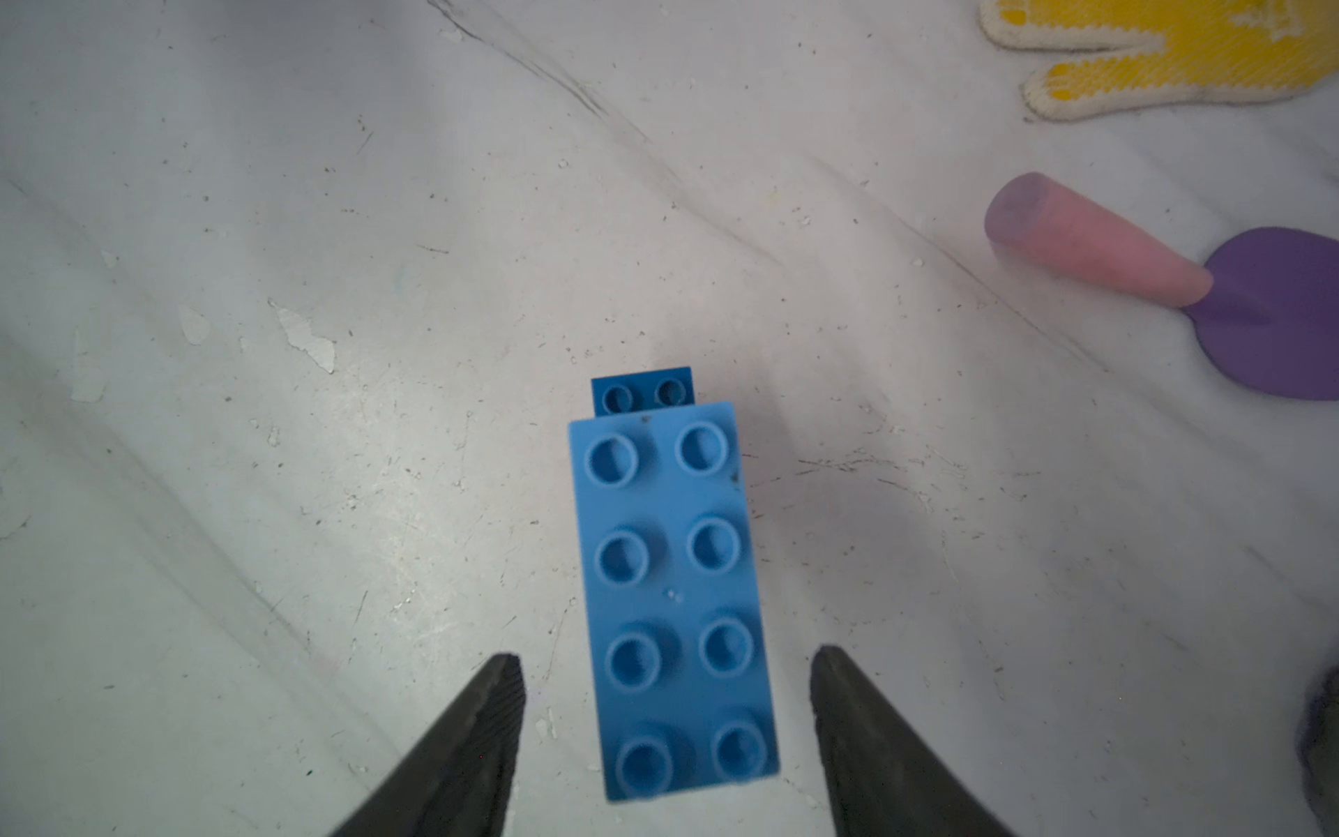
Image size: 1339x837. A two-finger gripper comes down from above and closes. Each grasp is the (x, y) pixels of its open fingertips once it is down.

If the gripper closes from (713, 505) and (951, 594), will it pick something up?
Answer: No

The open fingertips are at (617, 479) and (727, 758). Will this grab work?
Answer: No

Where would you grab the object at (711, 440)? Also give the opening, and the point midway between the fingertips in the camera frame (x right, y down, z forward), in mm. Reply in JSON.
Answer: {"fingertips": [[551, 575], [777, 544]], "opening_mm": 55, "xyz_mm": [1, 34, 113]}

